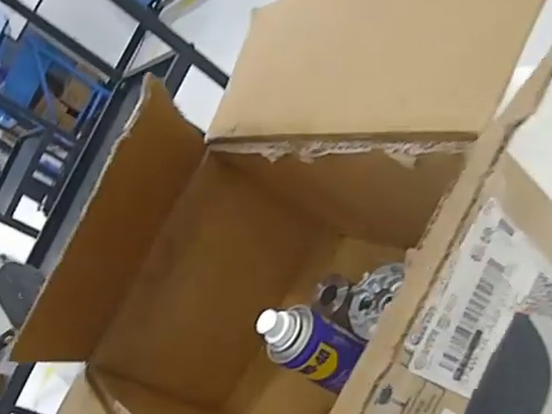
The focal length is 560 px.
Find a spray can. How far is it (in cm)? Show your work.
Position in the image: (300, 341)
Opposite edges: (291, 369), (320, 317)
Apparent size = sqrt((320 - 291)**2 + (369 - 317)**2) = 60 px
True size ~ 4.0 cm
Distance = focal length * true size / apparent size = 560 * 4.0 / 60 = 37.3 cm
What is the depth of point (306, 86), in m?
0.373
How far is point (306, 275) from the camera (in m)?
0.551
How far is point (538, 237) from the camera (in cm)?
26.7
